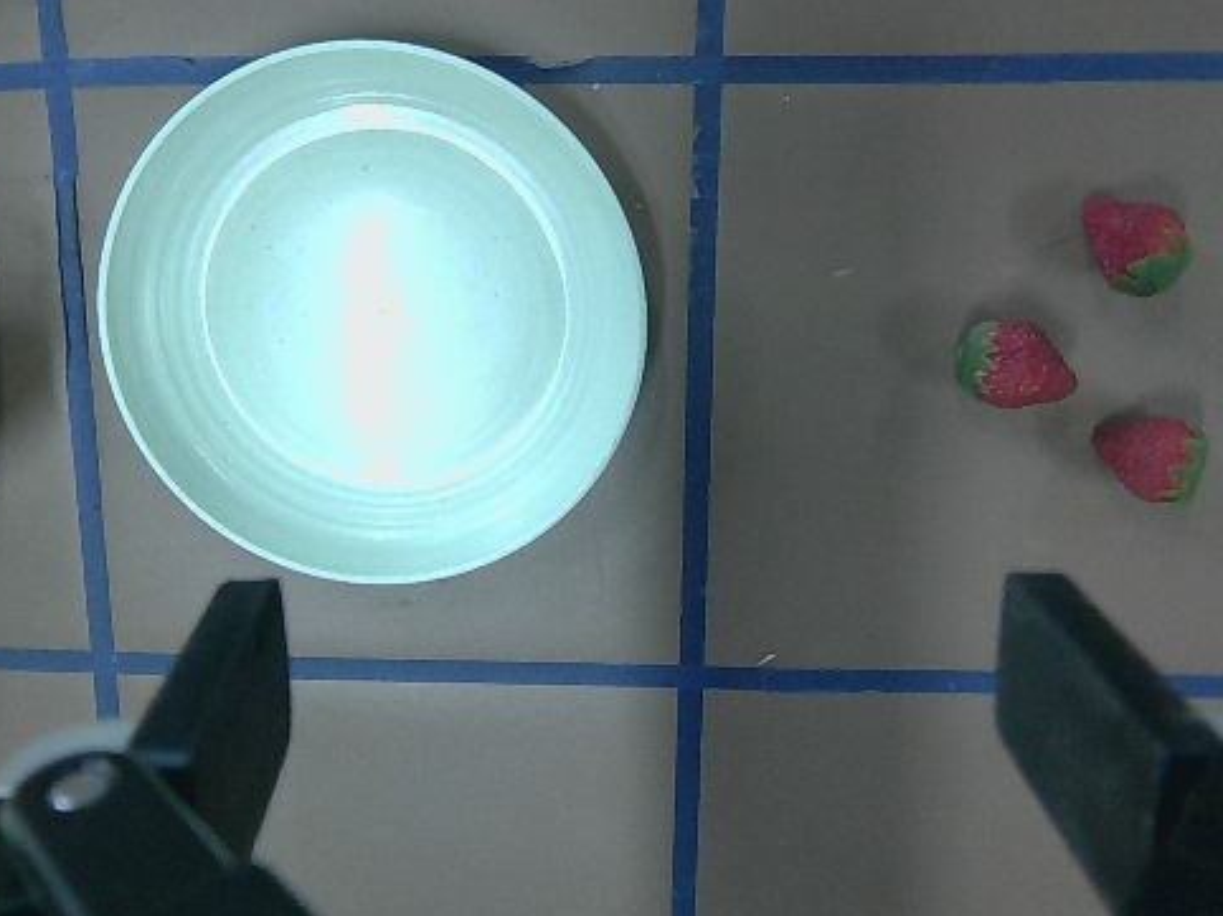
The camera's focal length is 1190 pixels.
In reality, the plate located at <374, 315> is 194 mm wide.
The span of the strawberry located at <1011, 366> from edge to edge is 36 mm.
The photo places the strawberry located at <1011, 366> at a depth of 408 mm.
